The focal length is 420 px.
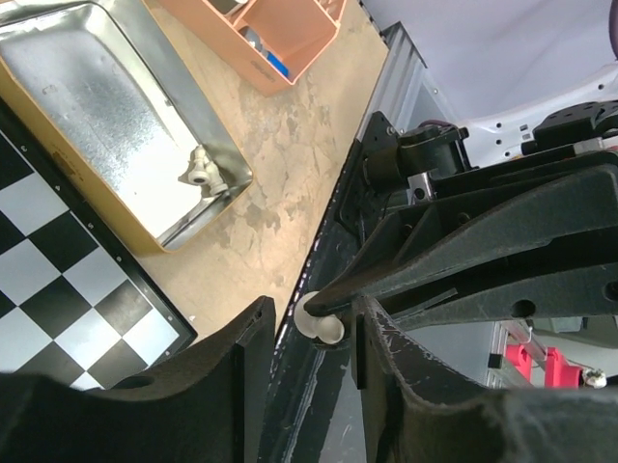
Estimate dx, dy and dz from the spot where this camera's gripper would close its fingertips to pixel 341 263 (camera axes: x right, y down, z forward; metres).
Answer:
(0.038, 0.015, 0.376)

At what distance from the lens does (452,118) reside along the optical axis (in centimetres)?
79.5

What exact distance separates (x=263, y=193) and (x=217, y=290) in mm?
117

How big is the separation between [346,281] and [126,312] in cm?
22.4

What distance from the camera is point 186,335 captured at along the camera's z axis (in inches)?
14.13

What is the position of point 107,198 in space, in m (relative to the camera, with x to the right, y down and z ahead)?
(-0.141, -0.023, 0.303)

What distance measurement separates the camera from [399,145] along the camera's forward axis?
51.2cm

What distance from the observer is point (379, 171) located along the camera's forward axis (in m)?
0.55

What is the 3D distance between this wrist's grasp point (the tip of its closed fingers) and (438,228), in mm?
66

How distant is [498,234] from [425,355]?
79mm

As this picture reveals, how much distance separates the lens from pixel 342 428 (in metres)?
0.49

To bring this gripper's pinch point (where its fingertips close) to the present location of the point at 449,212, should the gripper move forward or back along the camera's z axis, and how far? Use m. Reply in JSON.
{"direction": "forward", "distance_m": 0.026}

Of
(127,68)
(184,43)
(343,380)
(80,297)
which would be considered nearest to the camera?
(80,297)

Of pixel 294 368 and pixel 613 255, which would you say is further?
pixel 294 368

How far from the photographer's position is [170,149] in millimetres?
383

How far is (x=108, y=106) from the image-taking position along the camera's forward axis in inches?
13.71

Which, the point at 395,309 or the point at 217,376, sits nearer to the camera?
the point at 217,376

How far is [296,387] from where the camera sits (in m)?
0.45

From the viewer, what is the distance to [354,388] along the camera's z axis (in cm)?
51.1

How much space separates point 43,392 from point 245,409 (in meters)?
0.06

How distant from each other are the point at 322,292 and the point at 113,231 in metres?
0.23

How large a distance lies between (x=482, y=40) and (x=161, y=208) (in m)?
0.59

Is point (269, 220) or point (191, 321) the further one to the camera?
point (269, 220)

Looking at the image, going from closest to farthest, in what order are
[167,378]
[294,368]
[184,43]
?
1. [167,378]
2. [184,43]
3. [294,368]

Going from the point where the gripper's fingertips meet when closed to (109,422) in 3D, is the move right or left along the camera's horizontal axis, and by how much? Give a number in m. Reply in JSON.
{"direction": "left", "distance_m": 0.024}

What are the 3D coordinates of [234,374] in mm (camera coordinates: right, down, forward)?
(-15, 28, 83)

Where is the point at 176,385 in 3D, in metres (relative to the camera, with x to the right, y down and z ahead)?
(-0.022, 0.026, 0.072)
